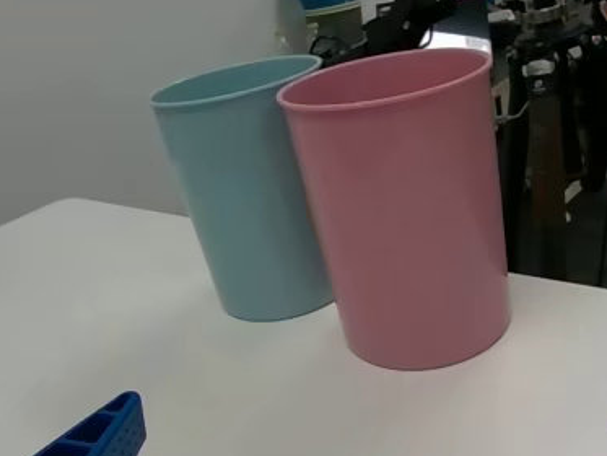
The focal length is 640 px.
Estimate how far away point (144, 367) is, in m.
0.583
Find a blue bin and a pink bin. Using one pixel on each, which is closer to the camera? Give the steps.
Blue bin: pixel (230, 147), depth ≈ 54.2 cm
Pink bin: pixel (401, 179), depth ≈ 43.7 cm
Comparison: 43.7 < 54.2
Closer to the camera: pink bin
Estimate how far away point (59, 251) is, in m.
0.881
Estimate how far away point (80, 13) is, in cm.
159.2
